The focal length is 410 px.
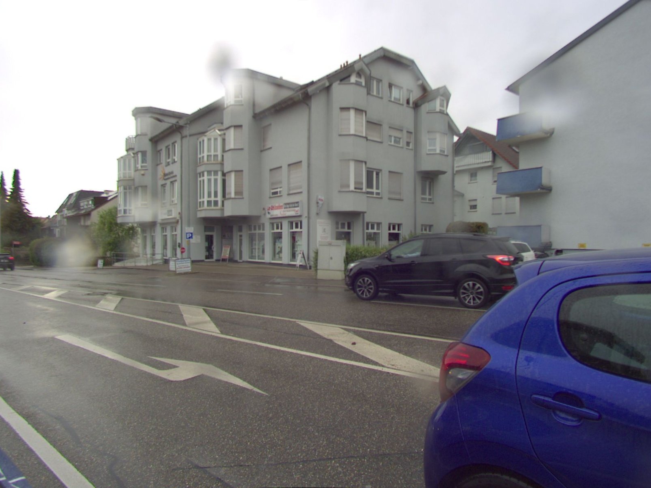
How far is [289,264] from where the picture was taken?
23715 millimetres

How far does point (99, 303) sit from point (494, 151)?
3634 cm

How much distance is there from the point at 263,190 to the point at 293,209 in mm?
3841

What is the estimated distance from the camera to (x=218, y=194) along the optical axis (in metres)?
26.8

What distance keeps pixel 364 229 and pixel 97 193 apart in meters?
64.9

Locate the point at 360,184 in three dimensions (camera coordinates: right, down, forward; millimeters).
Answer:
(1954, -3219, 22773)

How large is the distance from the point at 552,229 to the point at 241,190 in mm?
17278

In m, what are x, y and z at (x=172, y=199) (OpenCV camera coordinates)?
(-11.55, -3.29, 30.04)

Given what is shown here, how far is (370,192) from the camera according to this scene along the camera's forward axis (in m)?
27.0

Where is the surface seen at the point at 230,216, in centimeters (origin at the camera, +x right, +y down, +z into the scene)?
(-600, -172, 2544)

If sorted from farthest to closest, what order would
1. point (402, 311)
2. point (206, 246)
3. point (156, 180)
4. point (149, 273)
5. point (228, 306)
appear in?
1. point (156, 180)
2. point (206, 246)
3. point (149, 273)
4. point (228, 306)
5. point (402, 311)

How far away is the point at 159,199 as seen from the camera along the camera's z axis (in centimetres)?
3180

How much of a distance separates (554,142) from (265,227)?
19.0 meters

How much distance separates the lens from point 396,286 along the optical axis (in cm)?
1009

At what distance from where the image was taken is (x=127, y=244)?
39.8 m

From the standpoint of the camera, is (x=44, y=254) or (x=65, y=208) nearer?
(x=44, y=254)

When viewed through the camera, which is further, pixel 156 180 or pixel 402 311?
pixel 156 180

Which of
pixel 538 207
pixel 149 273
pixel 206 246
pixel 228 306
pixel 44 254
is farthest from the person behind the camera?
pixel 44 254

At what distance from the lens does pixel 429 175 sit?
2872cm

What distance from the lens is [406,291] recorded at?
10.0m

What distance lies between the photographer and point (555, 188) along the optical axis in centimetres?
1987

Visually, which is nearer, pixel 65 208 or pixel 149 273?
pixel 149 273

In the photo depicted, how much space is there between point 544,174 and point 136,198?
2905cm
